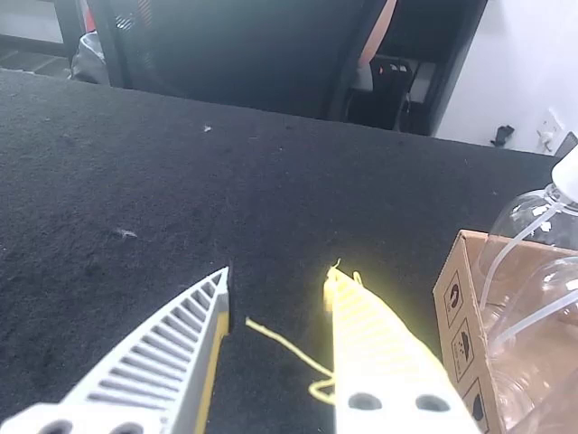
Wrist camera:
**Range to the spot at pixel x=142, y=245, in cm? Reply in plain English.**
The distance from the camera to the spot at pixel x=142, y=245 is 25.8cm.

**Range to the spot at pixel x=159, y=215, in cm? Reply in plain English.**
The distance from the camera to the spot at pixel x=159, y=215 is 28.4cm.

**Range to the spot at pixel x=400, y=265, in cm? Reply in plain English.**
The distance from the camera to the spot at pixel x=400, y=265 is 26.8cm.

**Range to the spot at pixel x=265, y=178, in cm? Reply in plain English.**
The distance from the camera to the spot at pixel x=265, y=178 is 32.7cm.

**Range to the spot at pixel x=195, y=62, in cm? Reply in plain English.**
The distance from the camera to the spot at pixel x=195, y=62 is 60.3cm.

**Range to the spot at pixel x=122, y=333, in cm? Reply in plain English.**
The distance from the camera to the spot at pixel x=122, y=333 is 21.2cm.

